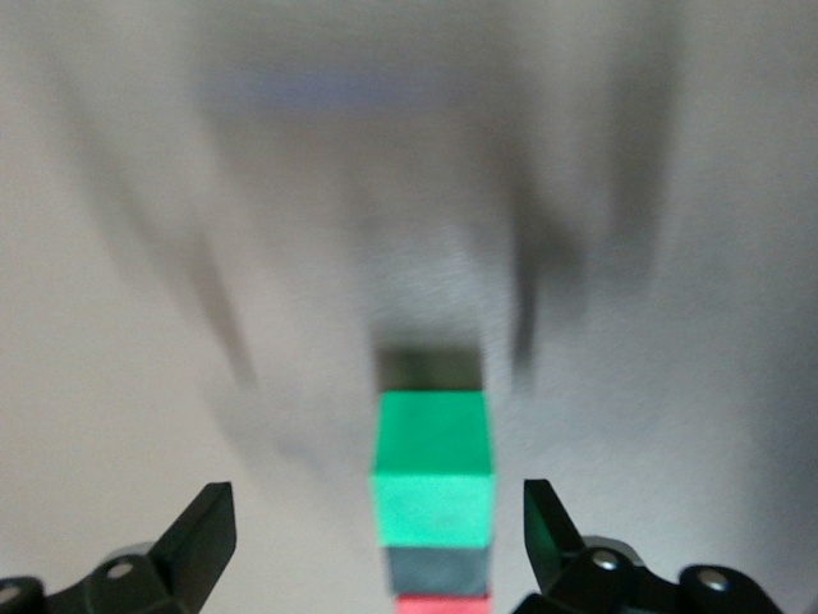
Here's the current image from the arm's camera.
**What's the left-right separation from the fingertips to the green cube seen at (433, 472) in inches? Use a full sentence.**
I need to move sideways to line up with the green cube seen at (433, 472), and the move is 0.7 inches right.

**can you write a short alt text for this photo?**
a robot gripper's open jaws on either side of a small stack of coloured blocks on a pale surface.

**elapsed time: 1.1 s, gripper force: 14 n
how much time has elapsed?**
1.1 s have elapsed.

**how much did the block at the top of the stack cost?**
i can't tell what it cost from a photo.

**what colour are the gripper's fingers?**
they're black.

